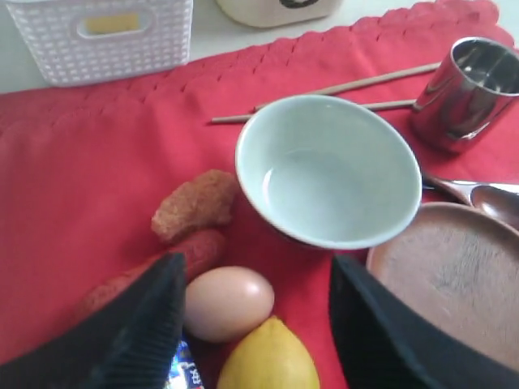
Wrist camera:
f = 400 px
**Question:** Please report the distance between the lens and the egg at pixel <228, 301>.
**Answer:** 8.9 in

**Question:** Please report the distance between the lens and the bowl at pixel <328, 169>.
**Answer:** 12.7 in

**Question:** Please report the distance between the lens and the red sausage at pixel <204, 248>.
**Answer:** 10.0 in

